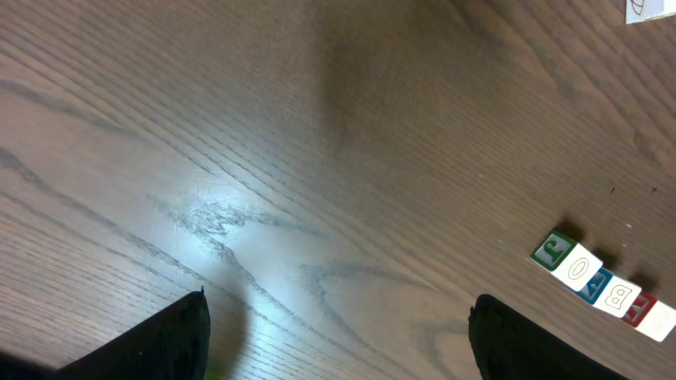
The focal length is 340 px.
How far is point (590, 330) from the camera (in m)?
0.310
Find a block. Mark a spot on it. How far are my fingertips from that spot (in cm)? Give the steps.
Where the fingertips would meet: pixel (337, 312), depth ~ 9.5 cm
Block: pixel (564, 258), depth ~ 25.8 cm
Ahead = object depth - fingertip depth = 25.8 - 9.5 = 16.3 cm
Right of the fingertips ~ 17.1 cm
Down from the fingertips ~ 1.7 cm
Distance = sqrt(ahead**2 + right**2 + down**2) = sqrt(16.3**2 + 17.1**2 + 1.7**2) = 23.7 cm
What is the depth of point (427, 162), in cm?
26.0
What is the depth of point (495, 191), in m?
0.270
